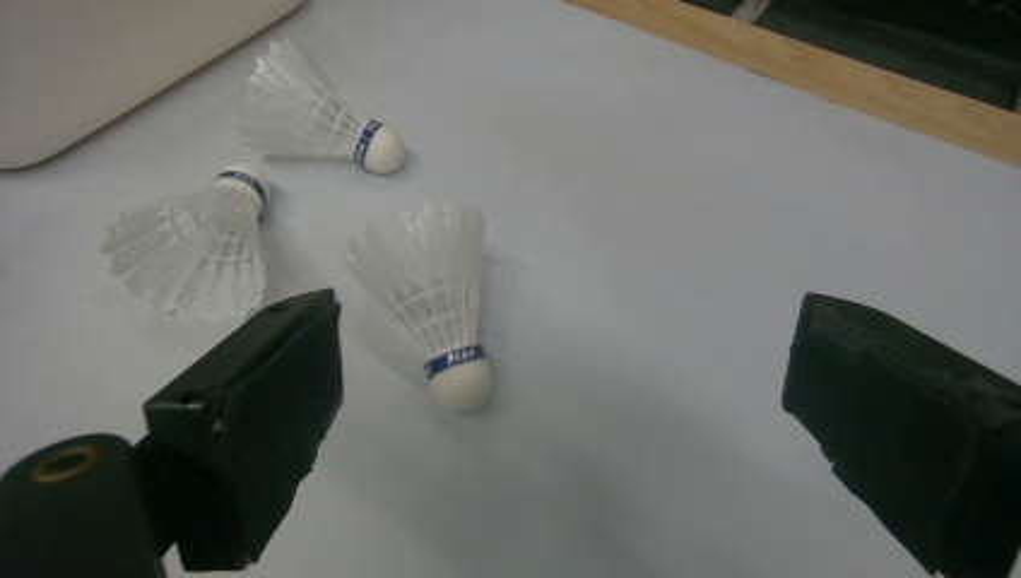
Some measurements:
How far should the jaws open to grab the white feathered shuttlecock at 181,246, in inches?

2.4 inches.

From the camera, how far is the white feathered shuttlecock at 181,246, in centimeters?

23.5 centimeters.

